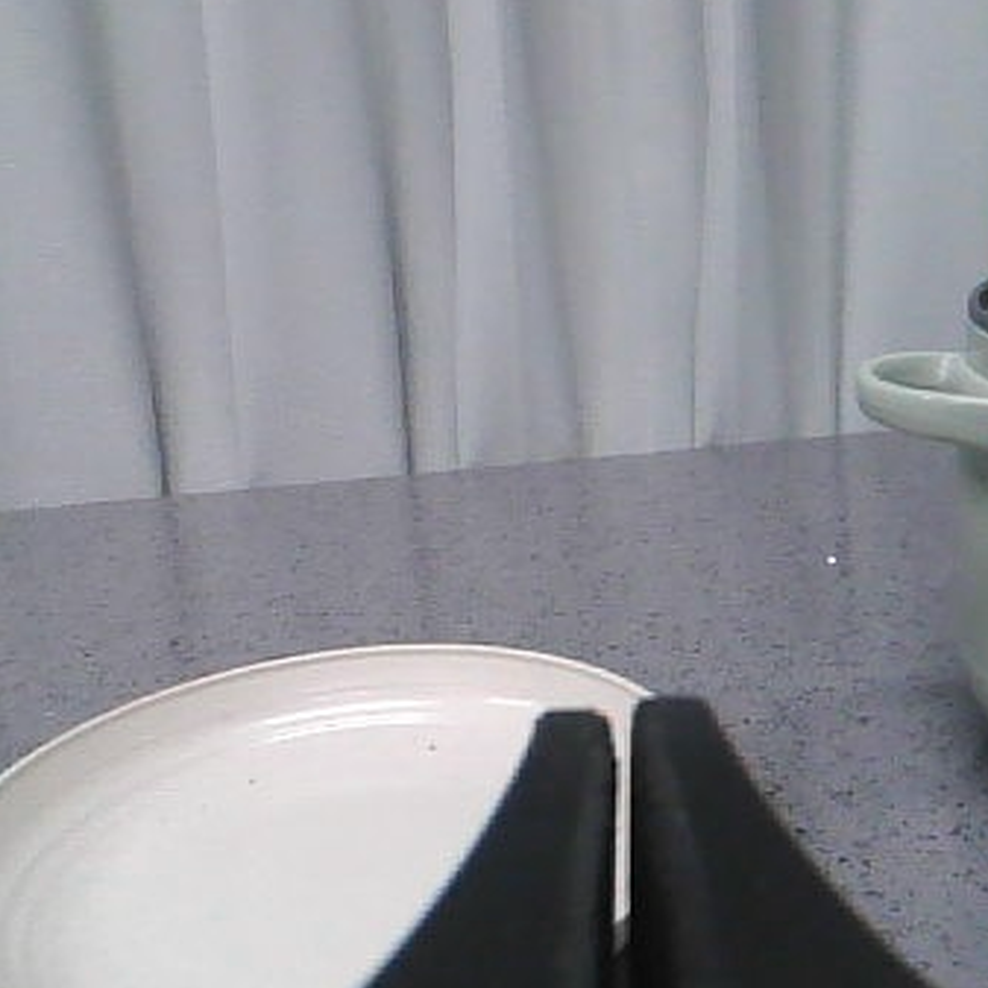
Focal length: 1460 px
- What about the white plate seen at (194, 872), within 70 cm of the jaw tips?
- Yes
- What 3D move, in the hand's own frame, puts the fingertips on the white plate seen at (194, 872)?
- 10.8 cm left; 17.7 cm down; 21.9 cm forward
